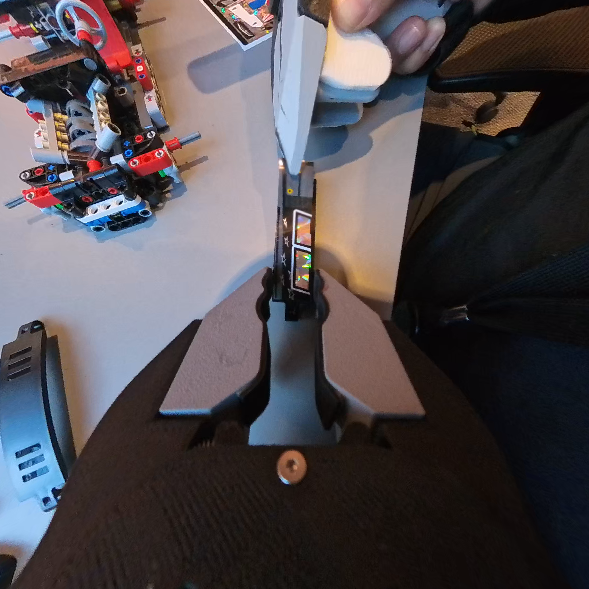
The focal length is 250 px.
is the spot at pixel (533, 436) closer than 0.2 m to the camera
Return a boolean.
True
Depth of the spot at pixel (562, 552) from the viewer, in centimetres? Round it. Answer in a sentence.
In this image, the depth of the spot at pixel (562, 552) is roughly 9 cm.
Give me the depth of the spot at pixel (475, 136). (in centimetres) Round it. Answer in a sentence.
Relative to the camera, the spot at pixel (475, 136) sits at a depth of 26 cm.
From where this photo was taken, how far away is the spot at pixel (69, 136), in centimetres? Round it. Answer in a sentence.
Measured from the camera, the spot at pixel (69, 136) is 15 cm away.
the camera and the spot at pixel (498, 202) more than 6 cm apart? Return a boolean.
True
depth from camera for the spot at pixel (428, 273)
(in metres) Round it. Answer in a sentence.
The spot at pixel (428, 273) appears at a camera distance of 0.16 m.
